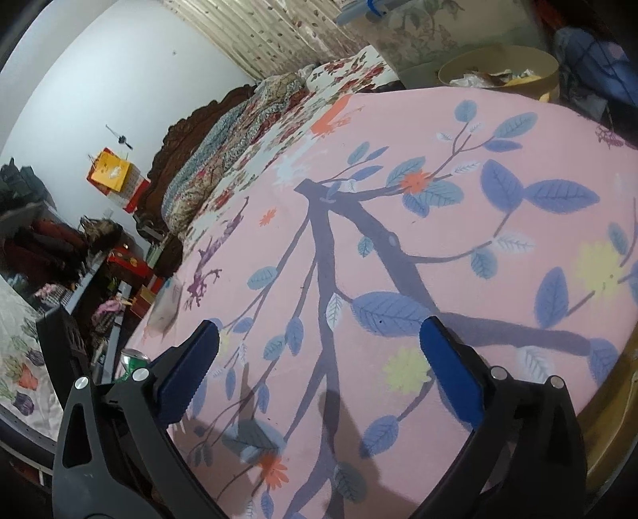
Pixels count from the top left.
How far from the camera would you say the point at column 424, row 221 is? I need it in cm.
15.4 centimeters.
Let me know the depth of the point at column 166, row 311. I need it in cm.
34.4 centimeters.
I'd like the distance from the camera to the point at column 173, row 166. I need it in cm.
193.0 centimeters.
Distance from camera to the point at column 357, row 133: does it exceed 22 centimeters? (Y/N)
Y.
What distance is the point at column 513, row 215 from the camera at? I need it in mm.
109 millimeters.
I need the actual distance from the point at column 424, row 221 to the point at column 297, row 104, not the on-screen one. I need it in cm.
144.4 centimeters.
